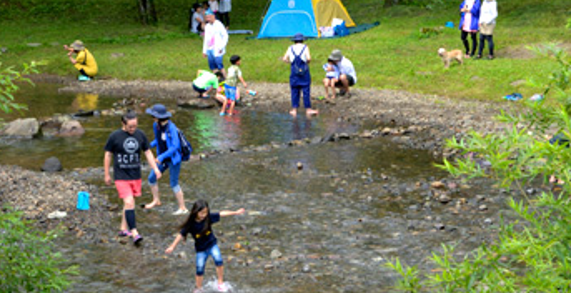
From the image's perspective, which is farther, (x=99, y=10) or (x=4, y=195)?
(x=99, y=10)

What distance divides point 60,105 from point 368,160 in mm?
11137

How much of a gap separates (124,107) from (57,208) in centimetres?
1051

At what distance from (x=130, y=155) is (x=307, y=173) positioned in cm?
534

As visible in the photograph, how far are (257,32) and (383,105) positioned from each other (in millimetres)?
12204

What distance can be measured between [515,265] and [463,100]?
12013 millimetres

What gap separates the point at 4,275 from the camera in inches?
319

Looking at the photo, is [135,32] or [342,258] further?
[135,32]

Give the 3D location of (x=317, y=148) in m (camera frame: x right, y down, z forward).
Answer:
(0.69, 0.05, 20.83)

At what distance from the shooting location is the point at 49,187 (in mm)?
17829

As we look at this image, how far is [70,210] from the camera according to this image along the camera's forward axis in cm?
1630

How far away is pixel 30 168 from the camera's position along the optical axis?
64.5 ft

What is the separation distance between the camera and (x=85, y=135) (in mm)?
22962

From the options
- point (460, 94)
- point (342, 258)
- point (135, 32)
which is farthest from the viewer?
point (135, 32)

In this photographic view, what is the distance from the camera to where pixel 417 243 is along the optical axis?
564 inches

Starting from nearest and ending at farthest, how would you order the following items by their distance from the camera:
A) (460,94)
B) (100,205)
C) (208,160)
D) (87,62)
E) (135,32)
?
(100,205) → (208,160) → (460,94) → (87,62) → (135,32)

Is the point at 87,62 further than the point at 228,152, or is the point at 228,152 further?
the point at 87,62

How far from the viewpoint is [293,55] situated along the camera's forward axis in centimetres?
2351

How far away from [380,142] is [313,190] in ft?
13.9

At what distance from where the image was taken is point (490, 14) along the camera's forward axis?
2646 centimetres

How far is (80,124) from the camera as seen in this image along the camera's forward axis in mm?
24112

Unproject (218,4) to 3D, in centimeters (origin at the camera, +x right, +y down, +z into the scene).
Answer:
(-252, -540, 3645)

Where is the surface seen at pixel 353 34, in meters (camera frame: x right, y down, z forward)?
(2.36, -3.88, 33.12)
